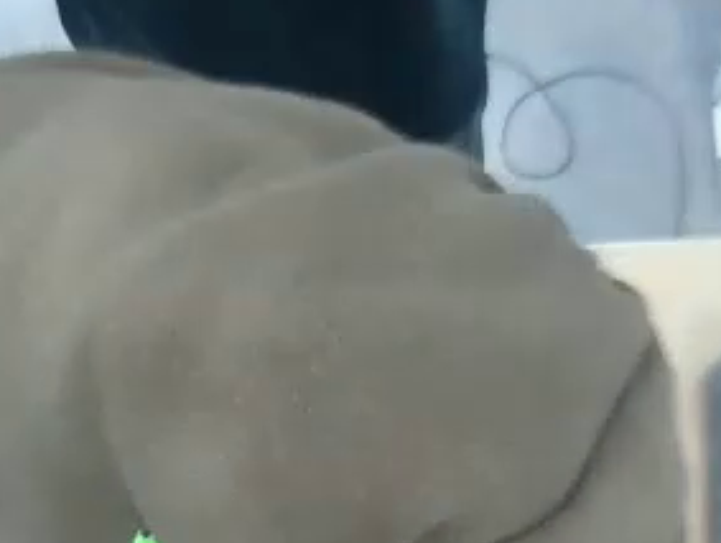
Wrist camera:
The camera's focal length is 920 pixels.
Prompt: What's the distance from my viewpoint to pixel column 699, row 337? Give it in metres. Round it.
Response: 0.7 meters.

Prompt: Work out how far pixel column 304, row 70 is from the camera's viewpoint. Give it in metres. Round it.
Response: 0.7 meters.

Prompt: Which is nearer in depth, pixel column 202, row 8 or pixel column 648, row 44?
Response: Pixel column 202, row 8.

